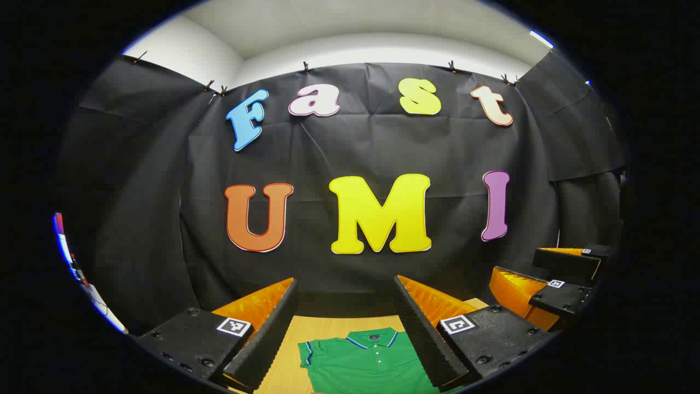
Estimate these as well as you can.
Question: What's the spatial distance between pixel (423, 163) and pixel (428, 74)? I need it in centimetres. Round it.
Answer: Estimated: 53 cm.

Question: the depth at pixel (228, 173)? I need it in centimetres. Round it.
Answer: 52 cm or so.

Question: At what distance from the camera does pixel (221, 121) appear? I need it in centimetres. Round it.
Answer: Close to 52 cm.

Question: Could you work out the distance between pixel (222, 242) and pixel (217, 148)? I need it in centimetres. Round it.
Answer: Estimated: 41 cm.

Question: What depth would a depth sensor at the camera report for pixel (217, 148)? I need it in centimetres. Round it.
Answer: Estimated at 52 cm.

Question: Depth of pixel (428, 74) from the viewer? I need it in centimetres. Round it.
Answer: Maybe 55 cm.

